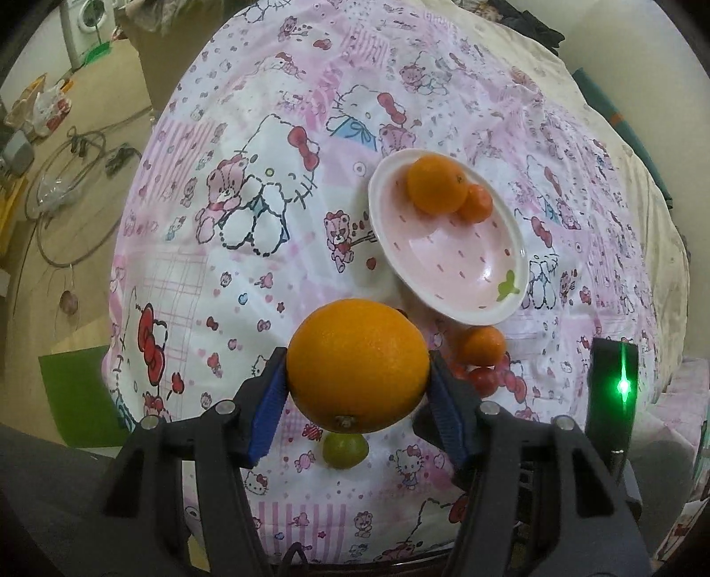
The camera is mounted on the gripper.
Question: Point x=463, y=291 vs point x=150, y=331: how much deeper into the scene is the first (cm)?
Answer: 9.5 centimeters

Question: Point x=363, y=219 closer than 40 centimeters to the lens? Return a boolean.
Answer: true

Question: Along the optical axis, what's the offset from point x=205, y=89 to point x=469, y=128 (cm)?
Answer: 11.1 centimeters

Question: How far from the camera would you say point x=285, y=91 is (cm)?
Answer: 23.0 centimeters

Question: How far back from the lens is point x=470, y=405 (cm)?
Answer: 7.6 centimeters

